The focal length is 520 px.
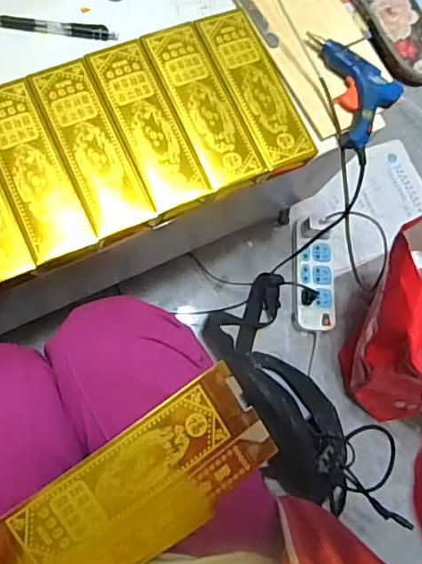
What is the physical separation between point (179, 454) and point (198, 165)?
28.8cm

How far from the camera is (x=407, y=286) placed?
725mm

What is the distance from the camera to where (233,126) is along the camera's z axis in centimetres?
55.8

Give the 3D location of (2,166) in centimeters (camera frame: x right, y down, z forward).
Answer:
(-21.1, -11.6, 50.8)

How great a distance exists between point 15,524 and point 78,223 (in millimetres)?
273

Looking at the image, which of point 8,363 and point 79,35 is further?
point 79,35

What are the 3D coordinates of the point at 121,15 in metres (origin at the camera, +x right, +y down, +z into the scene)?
(-0.108, -0.319, 0.605)

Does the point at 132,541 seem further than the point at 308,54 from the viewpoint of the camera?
No

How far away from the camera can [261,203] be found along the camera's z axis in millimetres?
984

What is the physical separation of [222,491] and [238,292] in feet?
1.682

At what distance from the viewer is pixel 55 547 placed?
41.9 cm

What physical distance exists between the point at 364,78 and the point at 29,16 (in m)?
0.399

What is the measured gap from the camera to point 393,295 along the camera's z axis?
0.752 meters

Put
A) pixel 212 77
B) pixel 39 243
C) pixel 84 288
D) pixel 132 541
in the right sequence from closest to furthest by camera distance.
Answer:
pixel 132 541, pixel 39 243, pixel 212 77, pixel 84 288

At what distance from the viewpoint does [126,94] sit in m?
0.542

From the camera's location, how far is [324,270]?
962 mm

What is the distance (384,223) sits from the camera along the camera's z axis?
3.383 ft

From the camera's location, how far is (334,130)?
2.015 ft

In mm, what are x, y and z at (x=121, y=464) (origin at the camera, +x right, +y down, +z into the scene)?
(-75, 150, 430)

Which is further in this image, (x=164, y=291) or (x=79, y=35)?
(x=164, y=291)

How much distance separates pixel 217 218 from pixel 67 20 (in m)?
0.478

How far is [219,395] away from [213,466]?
0.062 m

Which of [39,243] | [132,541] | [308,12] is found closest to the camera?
[132,541]
